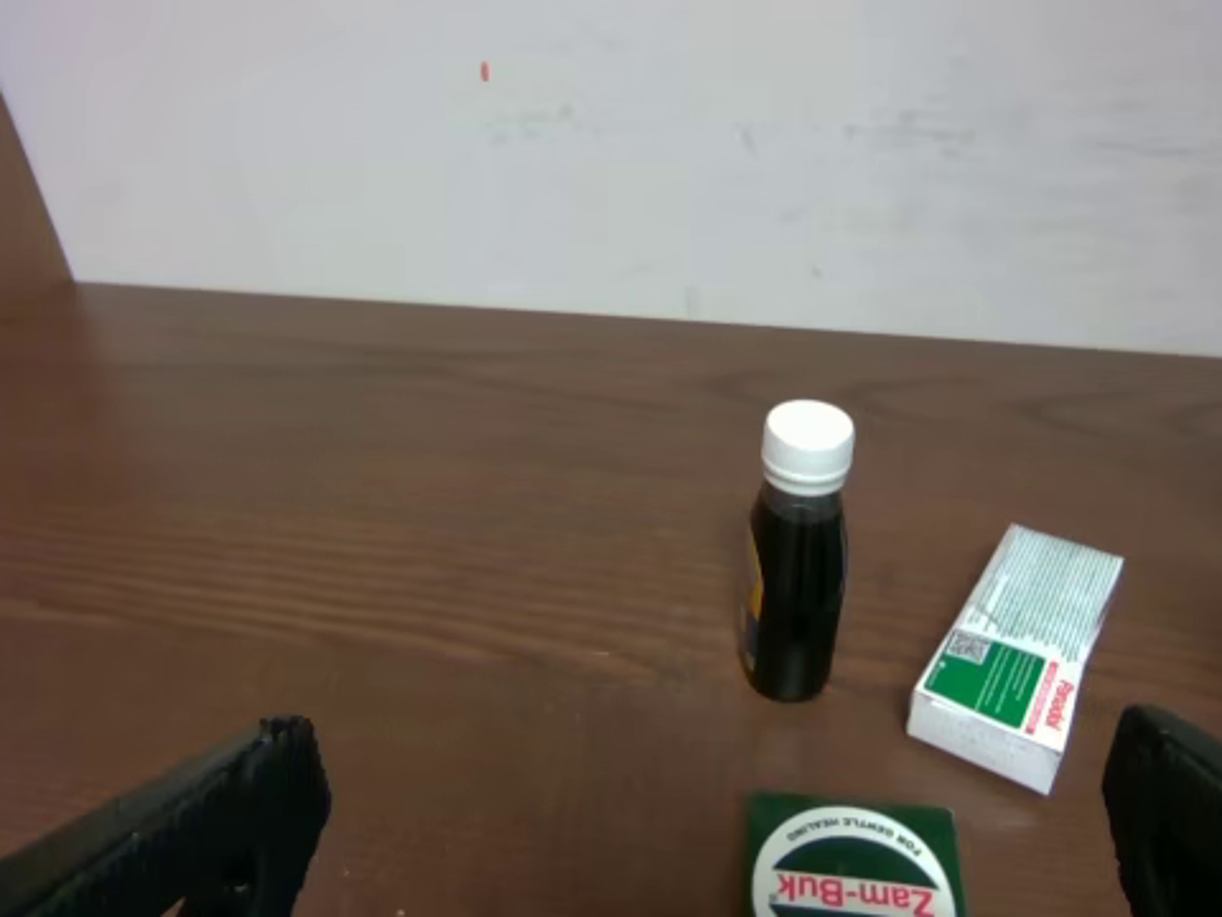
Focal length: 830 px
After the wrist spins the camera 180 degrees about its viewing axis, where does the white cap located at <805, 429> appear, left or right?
left
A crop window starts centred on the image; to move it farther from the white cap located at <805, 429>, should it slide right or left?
left
